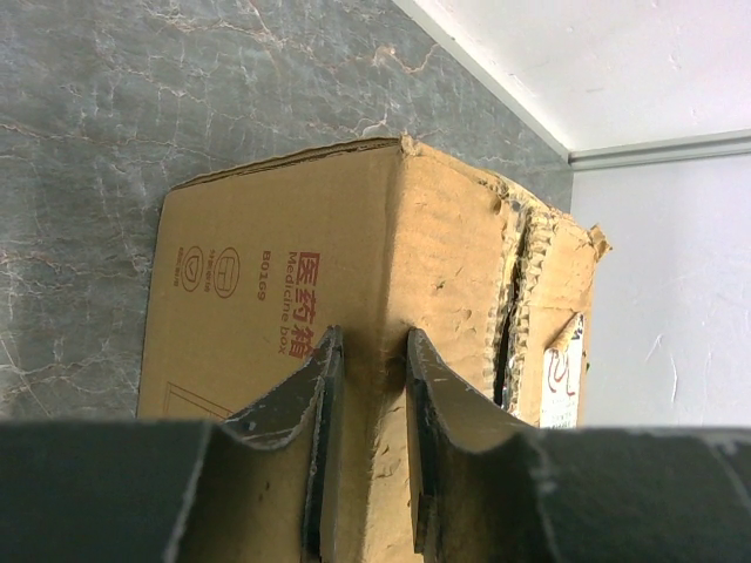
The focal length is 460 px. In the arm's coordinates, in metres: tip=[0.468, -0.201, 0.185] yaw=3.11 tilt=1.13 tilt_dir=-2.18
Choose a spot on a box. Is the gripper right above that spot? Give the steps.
Box: at (377, 237)
Spot straight below the gripper: (168, 318)
Gap right in the image ≈ -0.010 m, after correcting for the viewing angle (in raw pixels, the point is right of the landing spot)
Gap up in the image ≈ 0.033 m
Image right, in the arm's axes = (cos(yaw), sin(yaw)) = (cos(3.11), sin(3.11)) = (-1.000, 0.032)
Image up, in the arm's axes = (-sin(yaw), cos(yaw)) = (-0.032, -1.000)
Move = gap right × image right + gap up × image up = -0.010 × (-1.000, 0.032) + 0.033 × (-0.032, -1.000) = (0.009, -0.033) m
Target = tip + move = (0.468, -0.201) + (0.009, -0.033) = (0.477, -0.234) m
Distance to move = √(0.009² + (-0.033)²) = 0.034 m
Lined up (within 0.02 m)? 0.034 ≥ 0.02, so no
